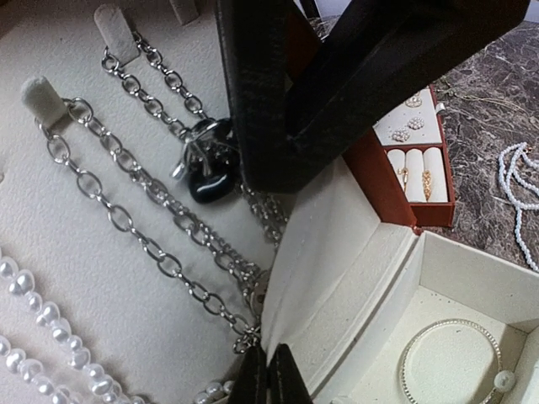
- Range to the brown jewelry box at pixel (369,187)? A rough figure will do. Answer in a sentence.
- In camera coordinates, the brown jewelry box at pixel (369,187) has a depth of 4 inches.
